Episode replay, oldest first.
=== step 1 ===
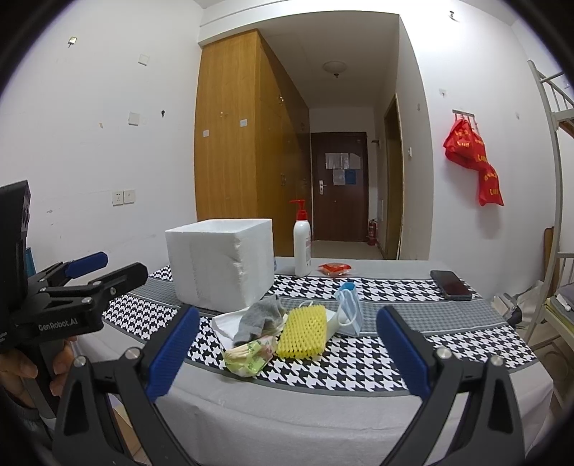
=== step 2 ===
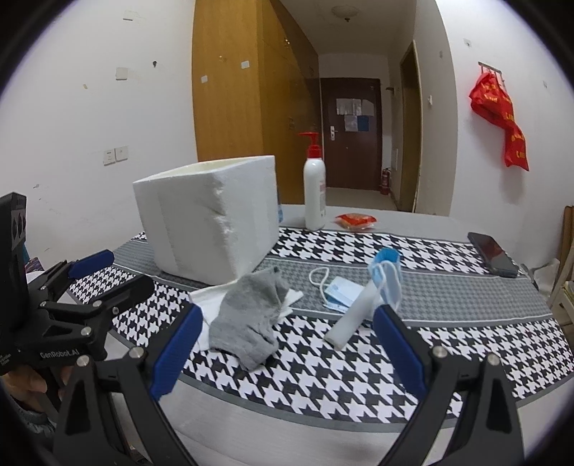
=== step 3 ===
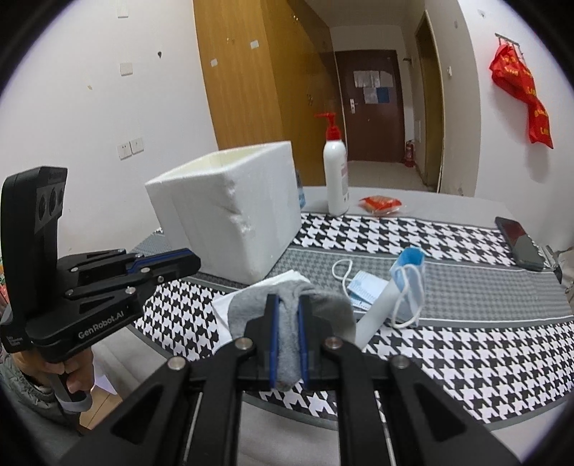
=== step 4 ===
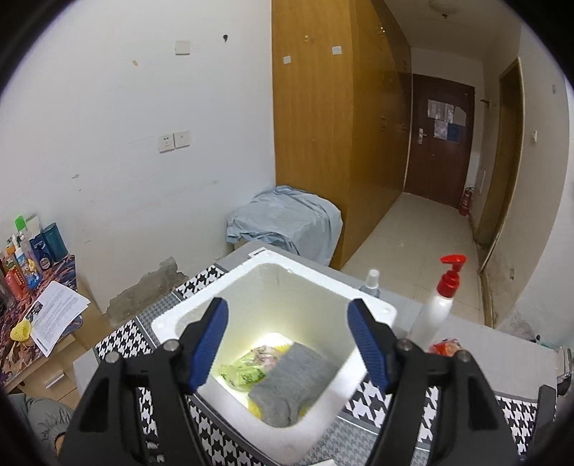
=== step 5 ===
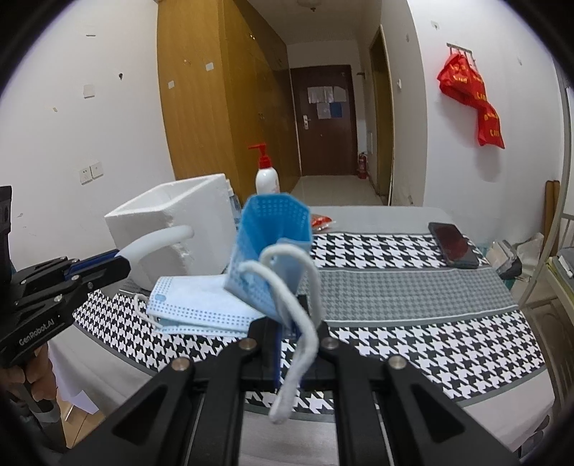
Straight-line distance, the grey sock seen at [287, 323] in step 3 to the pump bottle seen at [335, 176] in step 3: 0.334 meters.
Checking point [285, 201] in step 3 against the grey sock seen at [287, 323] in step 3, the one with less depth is the grey sock seen at [287, 323] in step 3.
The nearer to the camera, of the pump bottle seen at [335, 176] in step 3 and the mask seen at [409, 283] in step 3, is the mask.
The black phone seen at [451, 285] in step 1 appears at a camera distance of 0.419 meters.
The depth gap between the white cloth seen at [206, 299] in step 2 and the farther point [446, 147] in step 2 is 0.809 meters.
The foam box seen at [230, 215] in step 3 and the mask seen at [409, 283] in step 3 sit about 0.195 meters from each other.
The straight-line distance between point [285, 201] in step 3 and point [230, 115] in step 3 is 1.460 meters.
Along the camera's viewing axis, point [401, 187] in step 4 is 3.028 meters out.
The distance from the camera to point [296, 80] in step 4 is 1.128 meters.
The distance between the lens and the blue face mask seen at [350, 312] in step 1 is 0.309 meters.
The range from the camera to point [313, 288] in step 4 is 0.237 meters.
